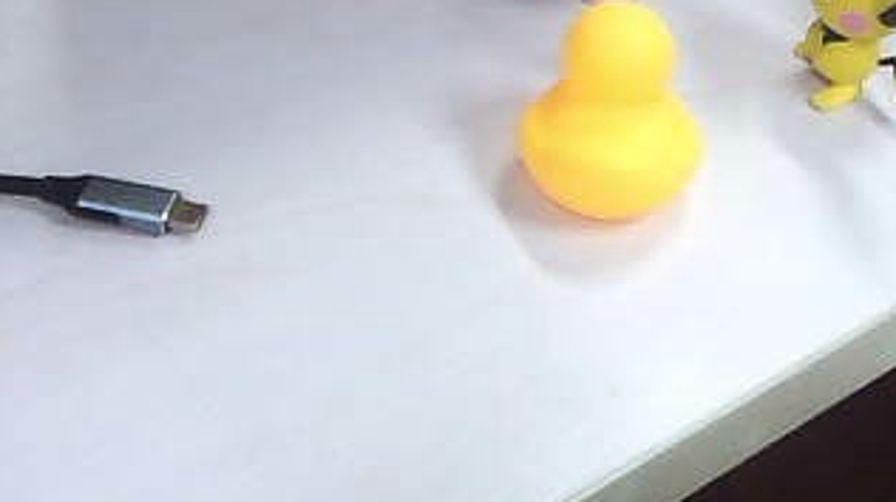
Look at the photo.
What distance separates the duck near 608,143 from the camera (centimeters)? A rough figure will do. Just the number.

30

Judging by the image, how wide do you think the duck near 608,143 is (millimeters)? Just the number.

38

